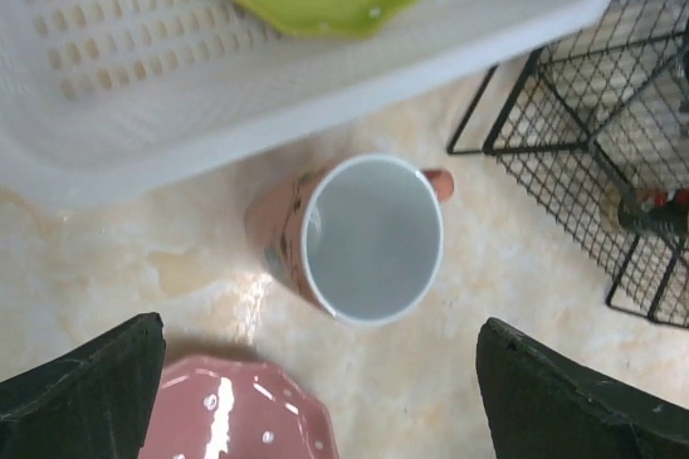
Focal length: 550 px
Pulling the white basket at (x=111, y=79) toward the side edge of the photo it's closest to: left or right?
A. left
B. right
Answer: A
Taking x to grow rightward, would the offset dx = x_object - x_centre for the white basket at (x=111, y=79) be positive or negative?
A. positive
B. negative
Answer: B
